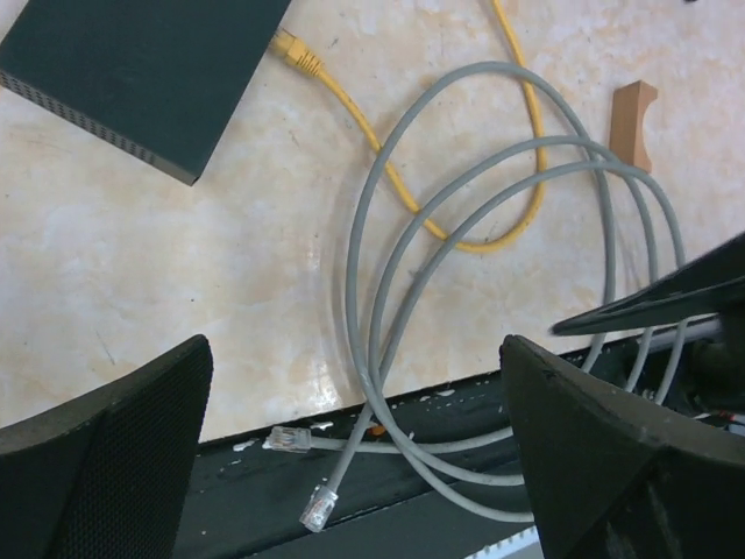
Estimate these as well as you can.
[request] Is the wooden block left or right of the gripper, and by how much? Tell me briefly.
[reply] Roughly 23.5 centimeters to the right for the wooden block.
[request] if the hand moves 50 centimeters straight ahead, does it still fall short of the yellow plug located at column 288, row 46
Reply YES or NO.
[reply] NO
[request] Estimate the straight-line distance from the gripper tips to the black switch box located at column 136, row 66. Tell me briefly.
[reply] 18.8 centimeters away.
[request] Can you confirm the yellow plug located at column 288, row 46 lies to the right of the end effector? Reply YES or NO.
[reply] NO
